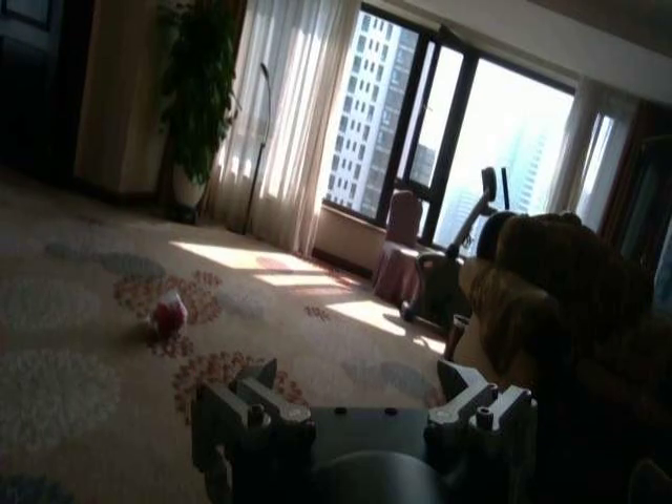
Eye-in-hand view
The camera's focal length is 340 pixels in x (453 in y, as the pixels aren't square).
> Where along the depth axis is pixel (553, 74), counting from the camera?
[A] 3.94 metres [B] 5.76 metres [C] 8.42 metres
A
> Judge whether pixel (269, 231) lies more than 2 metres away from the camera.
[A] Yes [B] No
A
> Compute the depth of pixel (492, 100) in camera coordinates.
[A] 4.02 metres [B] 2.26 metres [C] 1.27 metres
A
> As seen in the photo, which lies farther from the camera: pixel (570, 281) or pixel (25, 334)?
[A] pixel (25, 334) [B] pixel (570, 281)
B
